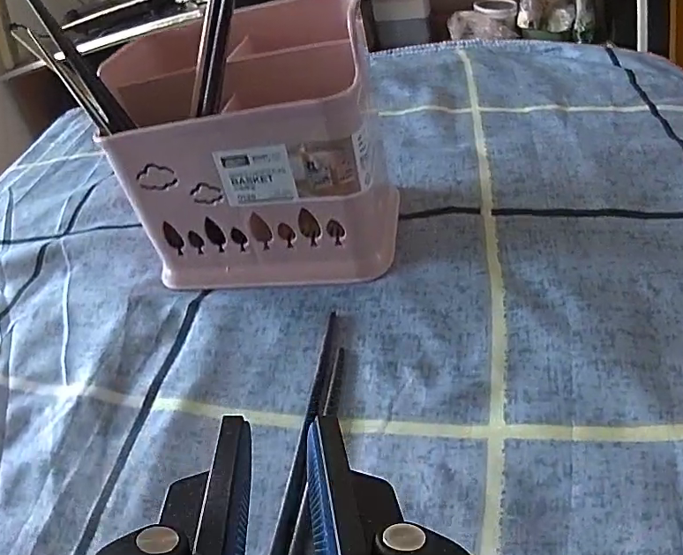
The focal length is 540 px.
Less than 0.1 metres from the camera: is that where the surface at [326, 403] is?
no

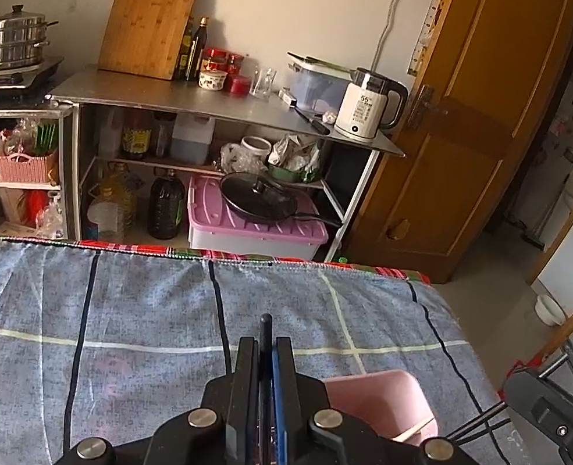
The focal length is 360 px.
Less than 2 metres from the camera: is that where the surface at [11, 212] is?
yes

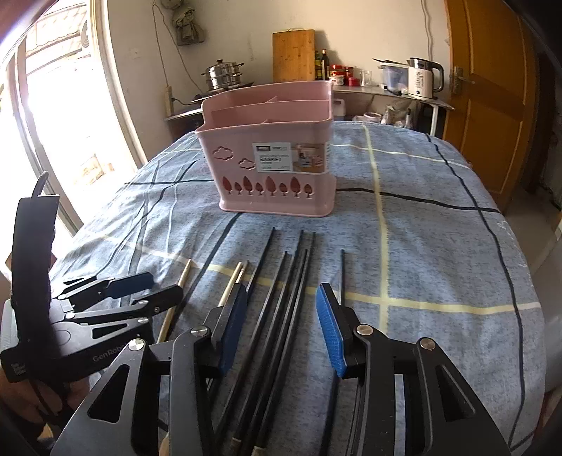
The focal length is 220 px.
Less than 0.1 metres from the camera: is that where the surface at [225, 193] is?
no

